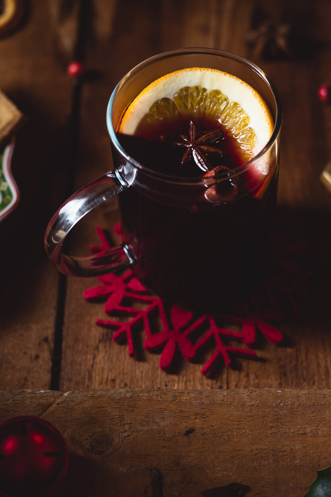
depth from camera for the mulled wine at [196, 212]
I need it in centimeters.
roughly 34.7cm
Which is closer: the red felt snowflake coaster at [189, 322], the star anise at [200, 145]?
the star anise
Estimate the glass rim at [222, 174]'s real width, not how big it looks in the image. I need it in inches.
roughly 3.1in
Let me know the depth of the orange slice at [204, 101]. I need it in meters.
roughly 0.378m
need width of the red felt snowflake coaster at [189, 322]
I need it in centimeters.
roughly 10.9cm
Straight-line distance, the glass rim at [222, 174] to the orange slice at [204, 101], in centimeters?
roughly 6.4cm
